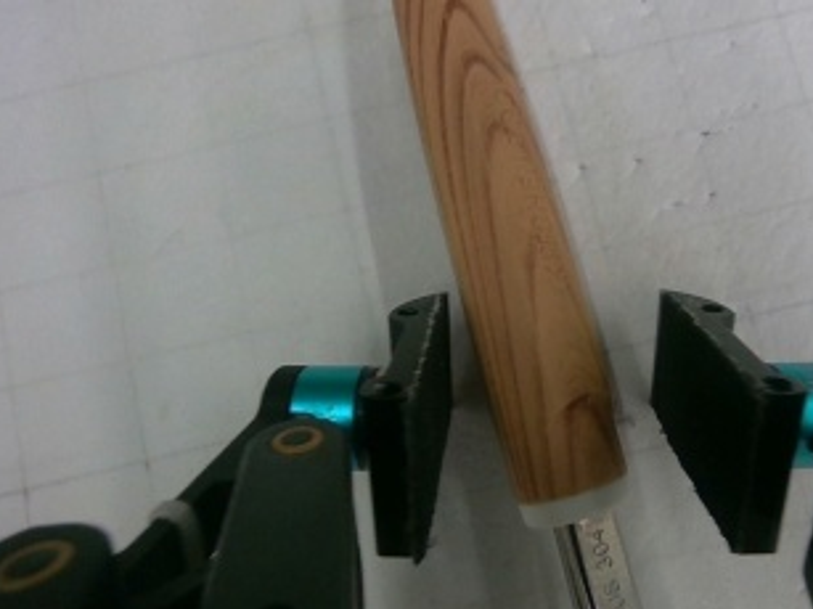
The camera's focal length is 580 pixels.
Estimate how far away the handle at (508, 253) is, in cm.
9.7
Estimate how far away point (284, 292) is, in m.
0.113
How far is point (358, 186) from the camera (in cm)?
11.5
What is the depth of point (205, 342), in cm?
11.2
